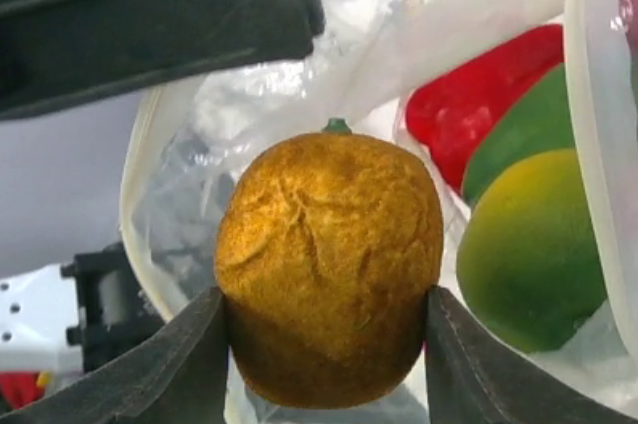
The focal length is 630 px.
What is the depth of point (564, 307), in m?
0.20
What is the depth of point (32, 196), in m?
0.68
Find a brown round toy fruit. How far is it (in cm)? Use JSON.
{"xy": [330, 233], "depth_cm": 12.9}
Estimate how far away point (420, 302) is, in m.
0.14
